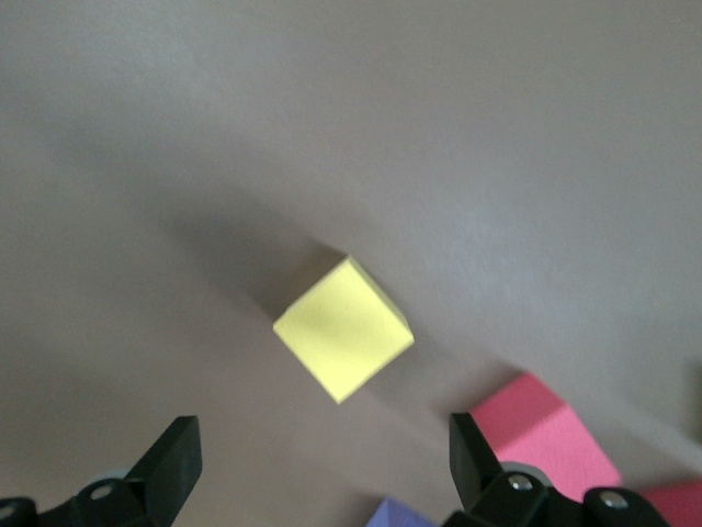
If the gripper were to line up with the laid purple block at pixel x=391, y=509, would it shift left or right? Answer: right
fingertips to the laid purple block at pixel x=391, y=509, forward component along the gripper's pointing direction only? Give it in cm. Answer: 12.6 cm
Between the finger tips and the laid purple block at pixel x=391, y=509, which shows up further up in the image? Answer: the finger tips
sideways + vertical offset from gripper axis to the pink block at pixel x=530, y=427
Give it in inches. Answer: right 4.6 in / down 1.9 in
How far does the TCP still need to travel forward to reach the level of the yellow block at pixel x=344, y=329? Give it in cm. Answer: 7.7 cm
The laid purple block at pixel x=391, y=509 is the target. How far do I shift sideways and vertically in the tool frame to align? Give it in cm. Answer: right 3.9 cm / down 13.2 cm
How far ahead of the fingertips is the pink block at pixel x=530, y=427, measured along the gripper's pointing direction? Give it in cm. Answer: 8.4 cm
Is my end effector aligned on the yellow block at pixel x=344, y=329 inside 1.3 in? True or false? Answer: true
